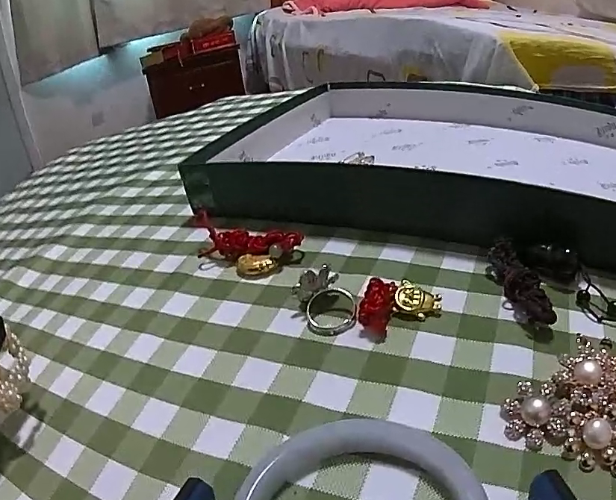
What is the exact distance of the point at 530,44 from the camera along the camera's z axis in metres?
0.55

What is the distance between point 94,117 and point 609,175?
264.0 cm

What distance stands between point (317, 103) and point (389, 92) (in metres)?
0.07

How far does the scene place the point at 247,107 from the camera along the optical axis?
533 mm

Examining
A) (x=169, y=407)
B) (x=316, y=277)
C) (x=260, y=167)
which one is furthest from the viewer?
(x=260, y=167)

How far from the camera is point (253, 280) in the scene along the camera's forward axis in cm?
21.2

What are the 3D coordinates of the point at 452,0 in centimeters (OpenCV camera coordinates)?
(65.5, -131.4, 199.8)

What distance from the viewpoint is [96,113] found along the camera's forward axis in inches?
92.66

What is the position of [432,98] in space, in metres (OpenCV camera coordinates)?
(0.104, -0.139, 0.382)

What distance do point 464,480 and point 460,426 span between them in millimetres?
24

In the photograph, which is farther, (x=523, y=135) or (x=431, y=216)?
(x=523, y=135)

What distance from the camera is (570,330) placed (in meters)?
0.15

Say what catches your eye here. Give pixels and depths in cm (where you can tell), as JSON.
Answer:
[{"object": "dark cord bracelet", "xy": [533, 278]}, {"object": "bed", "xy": [496, 47], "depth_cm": 55.4}, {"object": "silver ring", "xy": [328, 308]}, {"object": "green checked tablecloth", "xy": [85, 316], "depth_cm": 21.5}, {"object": "dark green tray", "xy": [458, 204], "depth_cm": 20.0}, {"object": "pearl brooch", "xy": [593, 413], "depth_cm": 11.0}]

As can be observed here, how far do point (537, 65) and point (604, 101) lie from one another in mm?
142

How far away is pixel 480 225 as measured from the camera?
20.1 centimetres

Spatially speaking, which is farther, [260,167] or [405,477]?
[260,167]

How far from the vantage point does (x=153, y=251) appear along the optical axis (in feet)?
0.85

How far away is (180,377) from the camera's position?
165mm
